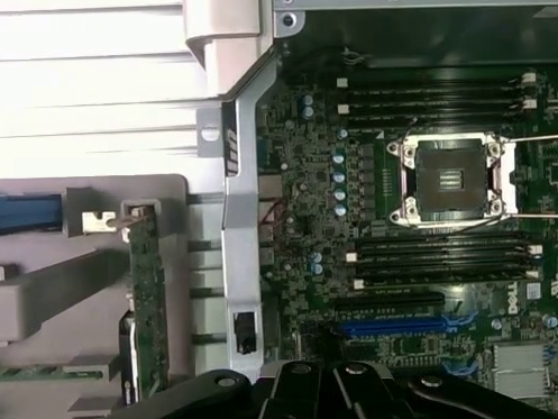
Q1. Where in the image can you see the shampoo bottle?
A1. not in this picture

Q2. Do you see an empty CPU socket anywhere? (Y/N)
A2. Y

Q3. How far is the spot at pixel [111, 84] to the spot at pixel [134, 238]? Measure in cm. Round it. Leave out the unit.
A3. 15

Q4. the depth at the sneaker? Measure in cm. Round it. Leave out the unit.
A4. no sneaker in this image

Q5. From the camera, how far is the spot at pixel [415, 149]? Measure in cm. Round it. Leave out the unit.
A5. 35

